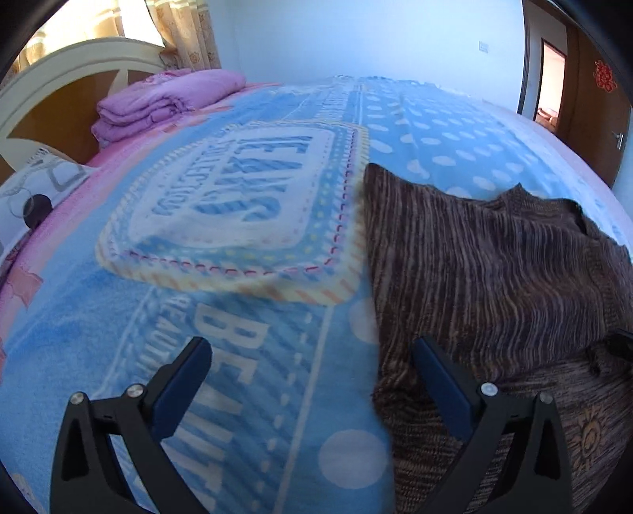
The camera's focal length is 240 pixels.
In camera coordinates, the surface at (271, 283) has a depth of 13.9 cm.
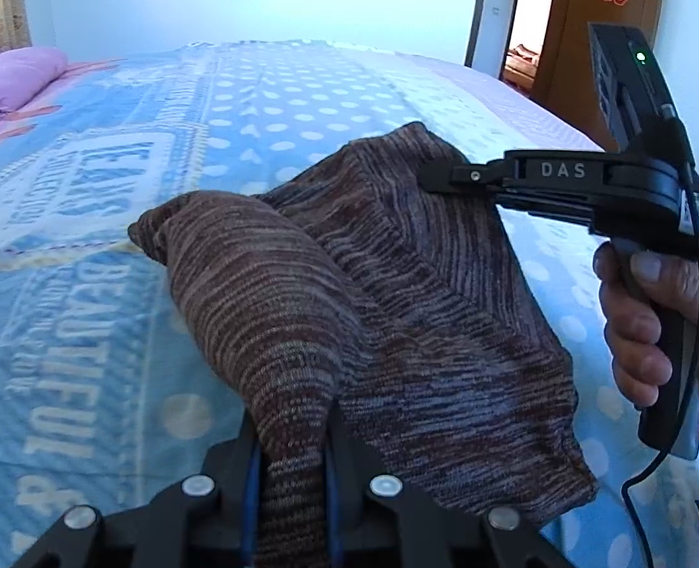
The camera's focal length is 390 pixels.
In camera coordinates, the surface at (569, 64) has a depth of 209.7 cm.
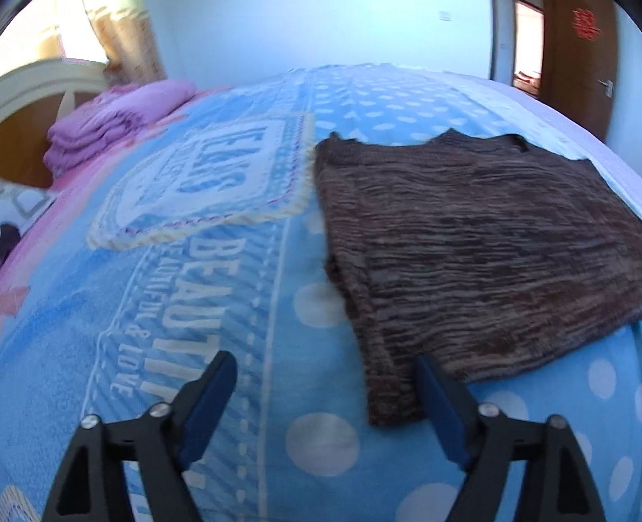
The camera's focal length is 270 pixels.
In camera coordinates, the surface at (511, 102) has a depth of 52.9 cm.
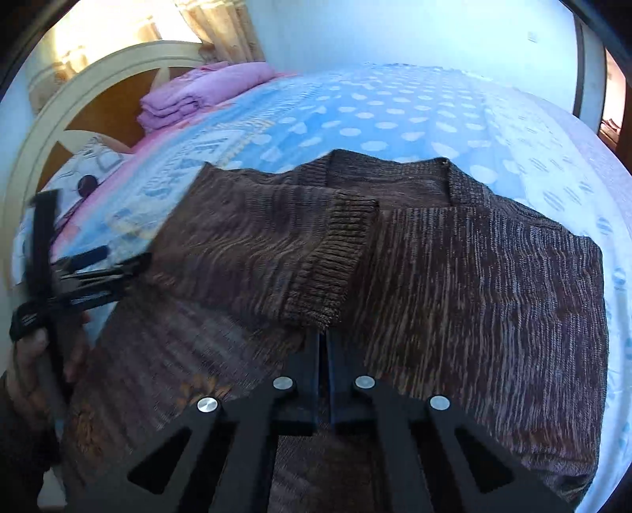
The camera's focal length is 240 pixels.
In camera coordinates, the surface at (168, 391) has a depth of 12.0 cm.
